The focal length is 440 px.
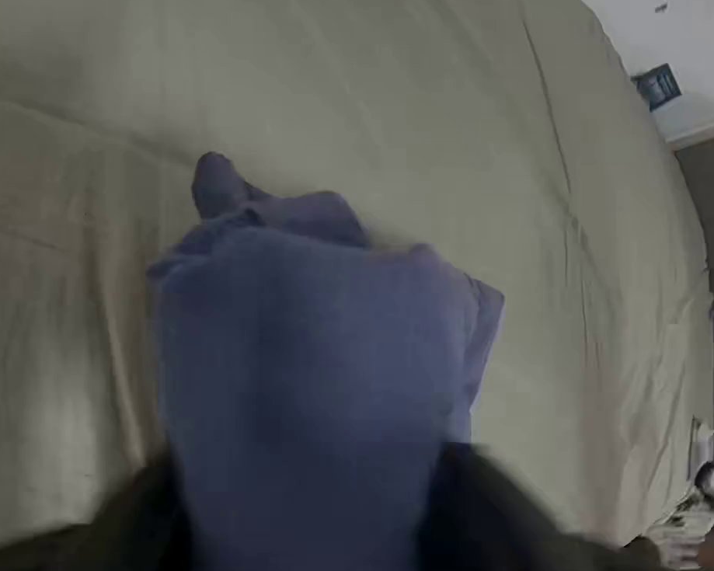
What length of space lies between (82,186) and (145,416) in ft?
0.271

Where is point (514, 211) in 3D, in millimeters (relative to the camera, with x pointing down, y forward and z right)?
(-55, 323, 122)

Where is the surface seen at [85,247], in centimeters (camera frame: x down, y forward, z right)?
(-1.1, 13.0, -9.1)

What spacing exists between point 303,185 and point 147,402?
11.5 centimetres

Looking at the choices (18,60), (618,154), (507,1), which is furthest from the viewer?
(618,154)

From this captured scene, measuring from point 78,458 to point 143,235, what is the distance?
0.081 meters

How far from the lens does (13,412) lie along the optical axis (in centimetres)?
10.6

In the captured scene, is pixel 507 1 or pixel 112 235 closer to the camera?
pixel 112 235

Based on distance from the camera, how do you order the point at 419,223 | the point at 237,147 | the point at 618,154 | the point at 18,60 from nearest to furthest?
the point at 18,60 → the point at 237,147 → the point at 419,223 → the point at 618,154

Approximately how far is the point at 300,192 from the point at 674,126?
164.9 centimetres

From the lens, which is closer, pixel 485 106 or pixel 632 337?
pixel 485 106

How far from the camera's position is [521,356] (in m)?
0.305

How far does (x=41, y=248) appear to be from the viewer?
0.391 ft

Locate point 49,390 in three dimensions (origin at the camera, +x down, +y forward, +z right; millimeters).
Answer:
(35, 115, -96)

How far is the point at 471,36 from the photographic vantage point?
0.331 m

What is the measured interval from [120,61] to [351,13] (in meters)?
0.151

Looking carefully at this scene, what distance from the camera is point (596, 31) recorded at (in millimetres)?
825

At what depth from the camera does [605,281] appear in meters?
0.452

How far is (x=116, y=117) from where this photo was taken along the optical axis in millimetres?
140

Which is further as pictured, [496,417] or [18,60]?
[496,417]

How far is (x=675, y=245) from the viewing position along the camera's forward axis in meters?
0.863

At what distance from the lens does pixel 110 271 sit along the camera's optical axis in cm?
13.4

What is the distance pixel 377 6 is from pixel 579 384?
14.00 inches
